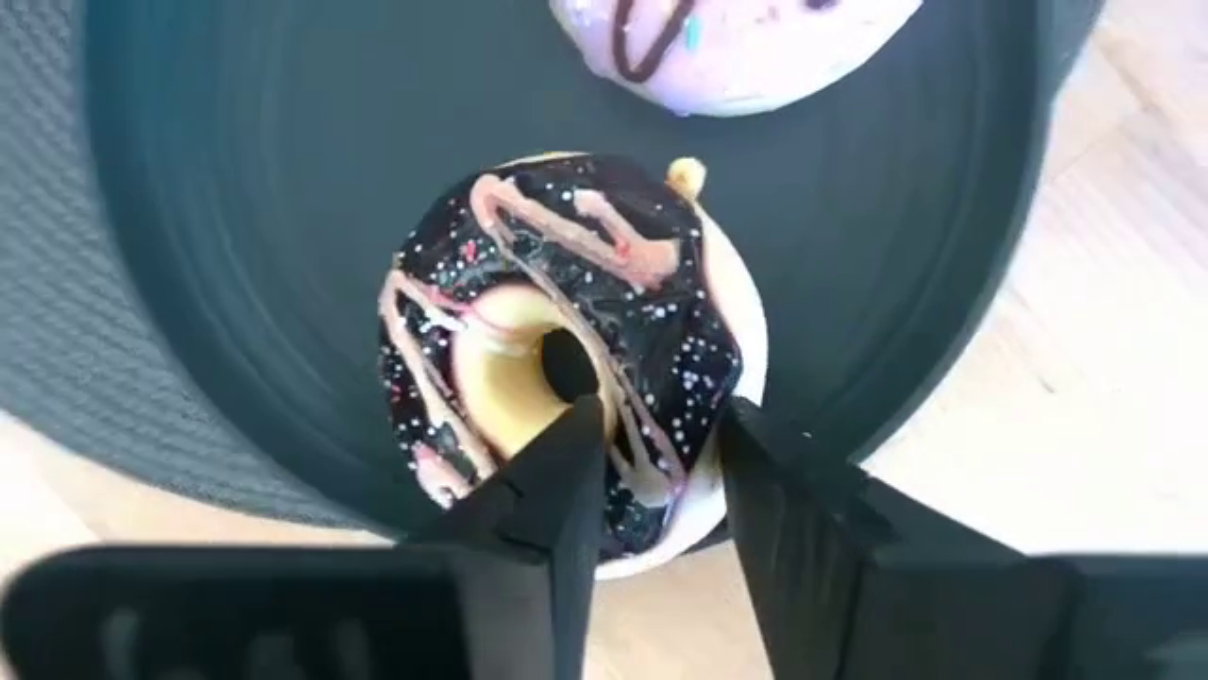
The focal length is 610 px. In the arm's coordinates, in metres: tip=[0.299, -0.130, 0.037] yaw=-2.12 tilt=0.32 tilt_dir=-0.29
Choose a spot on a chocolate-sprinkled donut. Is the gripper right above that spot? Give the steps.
Chocolate-sprinkled donut: pixel (565, 359)
Where the gripper would land: (661, 446)
Error right in the image ≈ -0.019 m
Error up in the image ≈ 0.014 m
Image right, in the arm's axes = (cos(yaw), sin(yaw)) = (cos(-2.12), sin(-2.12)) = (-0.522, -0.853)
Image up, in the arm's axes = (-sin(yaw), cos(yaw)) = (0.853, -0.522)
Move = error right × image right + error up × image up = -0.019 × (-0.522, -0.853) + 0.014 × (0.853, -0.522) = (0.022, 0.009) m
Goal = tip + move = (0.299, -0.130) + (0.022, 0.009) = (0.321, -0.121) m
Distance to move = √(0.022² + 0.009²) = 0.024 m
Lined up (within 0.02 m)? 0.024 ≥ 0.02, so no
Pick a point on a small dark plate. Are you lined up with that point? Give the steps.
Small dark plate: pixel (225, 246)
Where the gripper would land: (661, 446)
Error right in the image ≈ -0.105 m
Error up in the image ≈ 0.039 m
Image right, in the arm's axes = (cos(yaw), sin(yaw)) = (cos(-2.12), sin(-2.12)) = (-0.522, -0.853)
Image up, in the arm's axes = (-sin(yaw), cos(yaw)) = (0.853, -0.522)
Move = error right × image right + error up × image up = -0.105 × (-0.522, -0.853) + 0.039 × (0.853, -0.522) = (0.088, 0.069) m
Goal = tip + move = (0.299, -0.130) + (0.088, 0.069) = (0.387, -0.061) m
Distance to move = √(0.088² + 0.069²) = 0.112 m
Lined up (within 0.02 m)? 0.112 ≥ 0.02, so no
